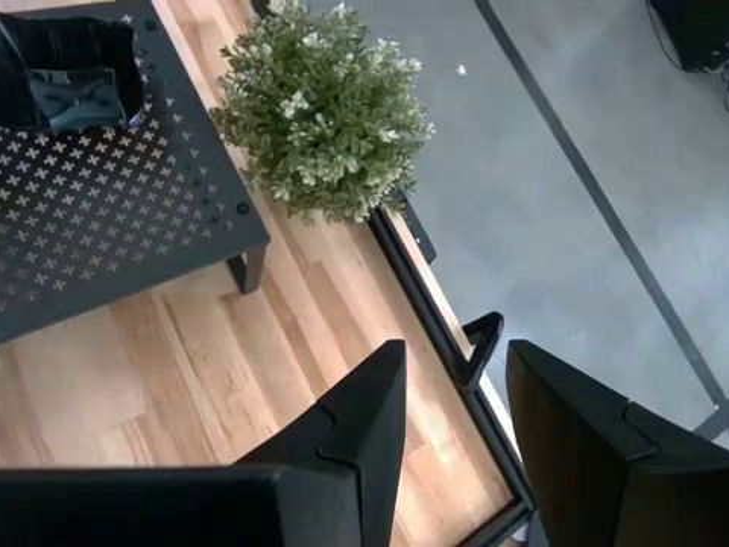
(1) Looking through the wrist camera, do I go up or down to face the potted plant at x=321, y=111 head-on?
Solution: Up.
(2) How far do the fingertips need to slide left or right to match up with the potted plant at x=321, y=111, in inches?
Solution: Left by 3.5 inches.
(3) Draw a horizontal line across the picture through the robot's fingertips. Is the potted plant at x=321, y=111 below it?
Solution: No.
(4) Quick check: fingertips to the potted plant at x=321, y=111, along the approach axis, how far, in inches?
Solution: 12.7 inches.
